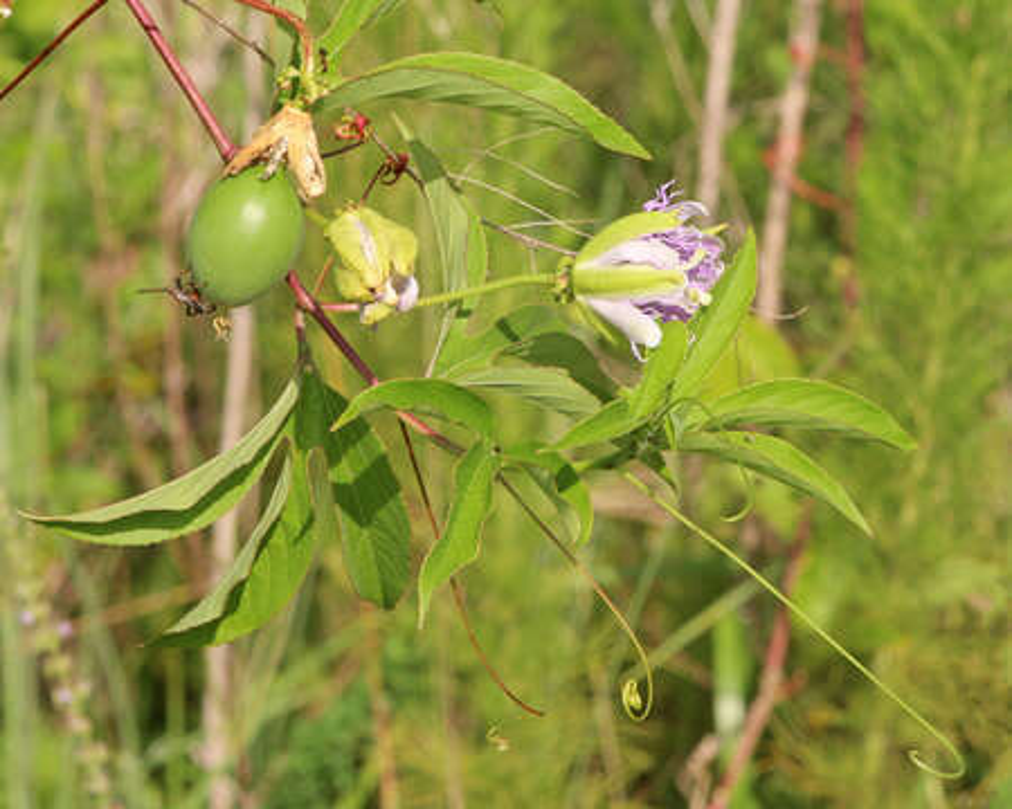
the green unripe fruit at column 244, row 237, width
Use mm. ~33 millimeters.
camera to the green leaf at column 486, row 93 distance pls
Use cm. ~54.0 centimeters.
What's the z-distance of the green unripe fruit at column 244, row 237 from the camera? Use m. ~0.541 meters.
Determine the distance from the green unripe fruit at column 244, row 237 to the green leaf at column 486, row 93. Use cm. ~8.5 centimeters.
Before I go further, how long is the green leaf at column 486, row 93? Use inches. ~3.7 inches.
